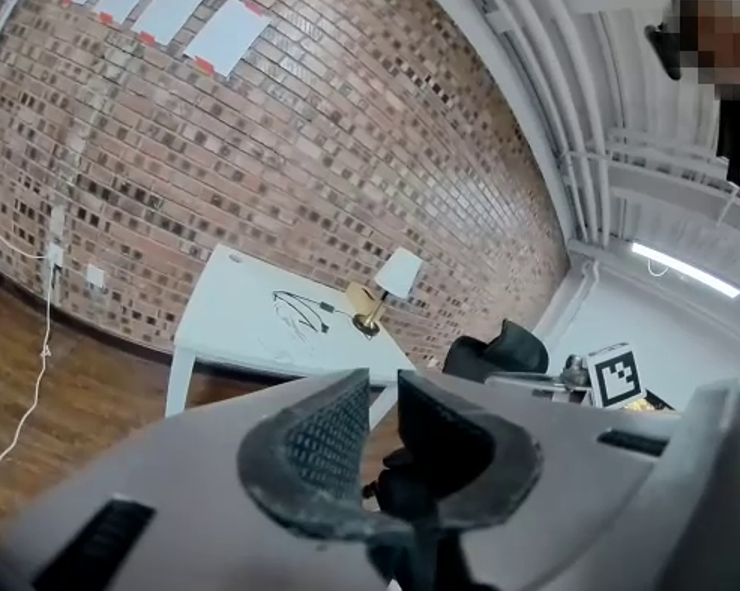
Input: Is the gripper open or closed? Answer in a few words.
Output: It is slightly open.
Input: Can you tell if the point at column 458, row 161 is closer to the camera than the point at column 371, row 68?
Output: No.
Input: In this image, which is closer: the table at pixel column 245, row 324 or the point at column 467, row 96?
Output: table at pixel column 245, row 324
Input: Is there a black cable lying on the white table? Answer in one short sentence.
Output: Yes, a black cable is lying on the white table.
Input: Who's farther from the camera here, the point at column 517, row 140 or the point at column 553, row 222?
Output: point at column 553, row 222
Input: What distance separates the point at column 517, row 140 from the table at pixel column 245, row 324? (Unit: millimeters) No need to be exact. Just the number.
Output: 1952
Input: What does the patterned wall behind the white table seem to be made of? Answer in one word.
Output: Brick
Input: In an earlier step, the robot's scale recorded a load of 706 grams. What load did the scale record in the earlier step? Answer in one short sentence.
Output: The scale recorded a load of 706 grams.
